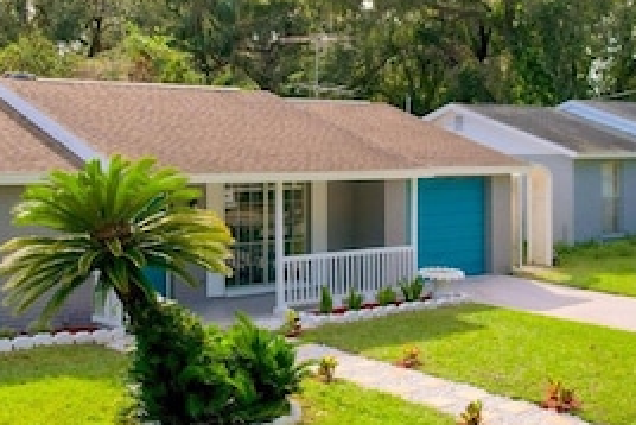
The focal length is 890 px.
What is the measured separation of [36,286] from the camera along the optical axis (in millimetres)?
7853

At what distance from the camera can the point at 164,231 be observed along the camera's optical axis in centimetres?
827

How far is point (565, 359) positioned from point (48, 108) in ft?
28.8

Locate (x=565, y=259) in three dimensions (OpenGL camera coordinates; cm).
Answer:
(556, -104, -2011)

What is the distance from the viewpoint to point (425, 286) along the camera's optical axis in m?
15.3

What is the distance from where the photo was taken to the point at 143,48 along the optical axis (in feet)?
93.2

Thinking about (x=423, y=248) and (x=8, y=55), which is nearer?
(x=423, y=248)

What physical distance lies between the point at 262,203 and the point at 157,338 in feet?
25.4

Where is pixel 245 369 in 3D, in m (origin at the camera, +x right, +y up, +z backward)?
(-0.68, -1.46, -8.42)

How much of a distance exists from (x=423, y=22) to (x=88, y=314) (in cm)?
2641

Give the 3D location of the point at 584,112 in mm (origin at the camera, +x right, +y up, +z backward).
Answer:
(7906, 2981, -26324)

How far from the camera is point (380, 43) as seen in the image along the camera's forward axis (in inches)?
1399

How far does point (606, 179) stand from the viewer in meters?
23.2

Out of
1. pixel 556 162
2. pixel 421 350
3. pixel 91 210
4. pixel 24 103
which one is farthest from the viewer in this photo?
pixel 556 162

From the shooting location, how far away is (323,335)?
1221cm

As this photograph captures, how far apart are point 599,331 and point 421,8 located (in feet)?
75.4

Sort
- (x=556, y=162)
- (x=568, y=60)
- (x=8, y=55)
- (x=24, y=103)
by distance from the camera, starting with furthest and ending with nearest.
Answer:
(x=568, y=60), (x=8, y=55), (x=556, y=162), (x=24, y=103)

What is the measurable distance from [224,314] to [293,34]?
24.6 meters

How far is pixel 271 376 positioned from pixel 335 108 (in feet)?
39.3

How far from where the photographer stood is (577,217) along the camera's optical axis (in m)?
22.2

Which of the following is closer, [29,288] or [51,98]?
[29,288]

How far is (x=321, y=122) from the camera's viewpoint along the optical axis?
17.3 m

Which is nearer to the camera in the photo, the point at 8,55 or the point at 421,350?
the point at 421,350
